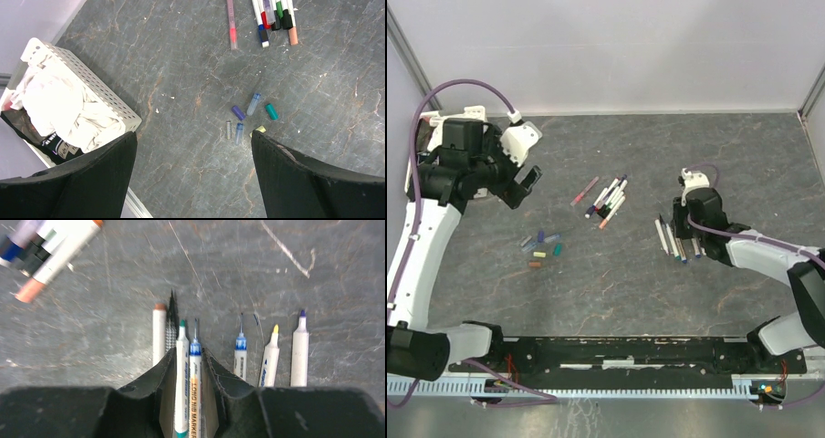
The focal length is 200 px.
the green-tipped pen at x=182, y=356 lateral offset from jaws - 0.7 centimeters to the left
the blue-tipped pen at x=194, y=365 lateral displacement relative to the gripper - 0.5 centimeters to the right
the green-tipped pen at x=182, y=356 approach depth from the jaw tips - 1.6 centimeters
fingertips to the blue-tipped pen at x=194, y=365 along approach axis - 0.9 centimeters
